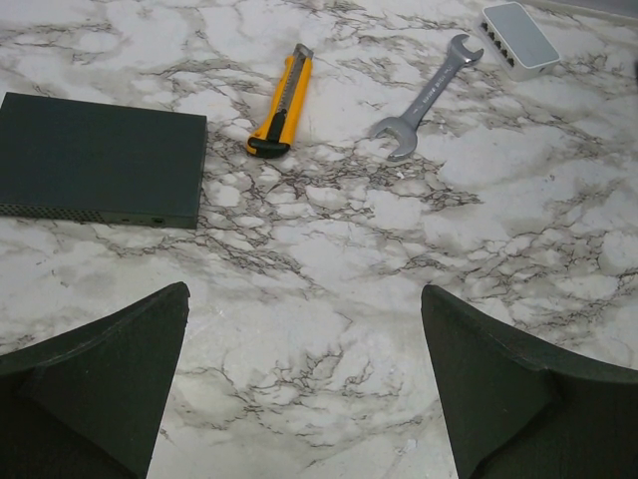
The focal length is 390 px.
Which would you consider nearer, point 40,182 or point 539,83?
point 40,182

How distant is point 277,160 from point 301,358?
184 mm

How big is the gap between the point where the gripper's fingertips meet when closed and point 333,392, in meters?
0.187

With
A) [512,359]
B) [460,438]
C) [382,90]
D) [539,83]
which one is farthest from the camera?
[539,83]

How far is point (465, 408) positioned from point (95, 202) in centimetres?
29.8

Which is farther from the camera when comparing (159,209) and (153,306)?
(159,209)

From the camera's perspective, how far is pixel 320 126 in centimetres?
39.7

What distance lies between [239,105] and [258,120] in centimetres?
2.5

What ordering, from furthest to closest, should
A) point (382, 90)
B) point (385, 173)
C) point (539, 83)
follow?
1. point (539, 83)
2. point (382, 90)
3. point (385, 173)

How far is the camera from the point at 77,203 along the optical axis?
29.5 centimetres

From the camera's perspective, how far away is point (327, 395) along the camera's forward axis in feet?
1.002

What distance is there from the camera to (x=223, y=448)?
0.278m

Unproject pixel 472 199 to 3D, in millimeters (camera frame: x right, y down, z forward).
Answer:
(155, -47, 403)

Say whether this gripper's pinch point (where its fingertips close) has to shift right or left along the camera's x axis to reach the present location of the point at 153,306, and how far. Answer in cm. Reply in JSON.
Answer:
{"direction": "left", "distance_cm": 4.5}

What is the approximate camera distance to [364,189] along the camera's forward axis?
0.381m

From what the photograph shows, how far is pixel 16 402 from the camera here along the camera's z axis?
0.216 feet

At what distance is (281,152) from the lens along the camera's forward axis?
364mm

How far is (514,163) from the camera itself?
433mm

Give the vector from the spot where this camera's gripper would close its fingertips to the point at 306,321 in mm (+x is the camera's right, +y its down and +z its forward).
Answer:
(-6, 45, 174)

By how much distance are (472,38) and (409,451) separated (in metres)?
0.482

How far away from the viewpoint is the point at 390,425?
0.307 meters

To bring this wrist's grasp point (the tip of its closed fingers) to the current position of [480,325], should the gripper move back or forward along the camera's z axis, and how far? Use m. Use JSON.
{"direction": "back", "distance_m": 0.049}

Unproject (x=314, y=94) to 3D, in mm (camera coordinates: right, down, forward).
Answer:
(-8, -158, 411)

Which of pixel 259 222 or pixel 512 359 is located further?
pixel 259 222

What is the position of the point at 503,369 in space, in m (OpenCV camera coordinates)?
(0.039, 0.027, 0.083)

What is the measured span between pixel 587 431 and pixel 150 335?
0.108 meters

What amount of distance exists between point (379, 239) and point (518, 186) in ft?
0.594
